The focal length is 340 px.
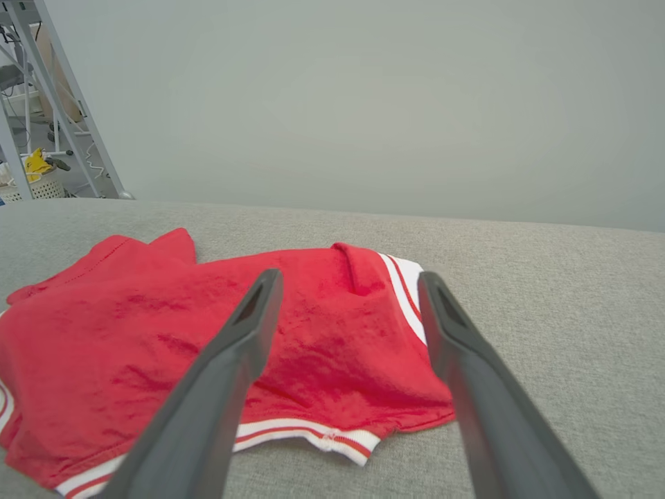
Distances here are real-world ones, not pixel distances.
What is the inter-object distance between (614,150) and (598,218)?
4.52 inches

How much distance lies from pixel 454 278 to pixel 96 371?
0.265 meters

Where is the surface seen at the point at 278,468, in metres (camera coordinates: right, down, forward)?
(-0.028, 0.115, 0.179)

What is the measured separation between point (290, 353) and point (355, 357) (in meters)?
0.036

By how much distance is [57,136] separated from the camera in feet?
6.756

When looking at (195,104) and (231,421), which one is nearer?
(231,421)

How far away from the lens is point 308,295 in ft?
0.680

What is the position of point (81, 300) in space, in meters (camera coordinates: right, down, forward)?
(-0.157, 0.032, 0.213)

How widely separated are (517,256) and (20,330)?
1.258ft

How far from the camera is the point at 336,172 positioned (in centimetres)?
62.8

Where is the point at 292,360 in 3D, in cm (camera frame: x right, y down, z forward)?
(-2.2, 6.2, 19.3)

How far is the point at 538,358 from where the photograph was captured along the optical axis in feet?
0.725

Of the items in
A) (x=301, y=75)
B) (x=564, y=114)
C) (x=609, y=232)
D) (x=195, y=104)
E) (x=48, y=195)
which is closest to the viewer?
(x=609, y=232)

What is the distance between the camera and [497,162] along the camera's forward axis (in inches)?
21.12

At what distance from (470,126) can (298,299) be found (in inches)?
17.56

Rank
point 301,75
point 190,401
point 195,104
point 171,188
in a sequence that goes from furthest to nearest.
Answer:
point 171,188
point 195,104
point 301,75
point 190,401

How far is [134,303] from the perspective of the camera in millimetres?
215

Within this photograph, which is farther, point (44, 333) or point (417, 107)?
point (417, 107)

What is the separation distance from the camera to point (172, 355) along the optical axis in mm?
202

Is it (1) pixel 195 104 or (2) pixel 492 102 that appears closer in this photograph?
(2) pixel 492 102

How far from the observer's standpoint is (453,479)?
0.550 ft

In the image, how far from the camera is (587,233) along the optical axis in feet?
1.174

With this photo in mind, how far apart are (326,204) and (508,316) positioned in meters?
0.461
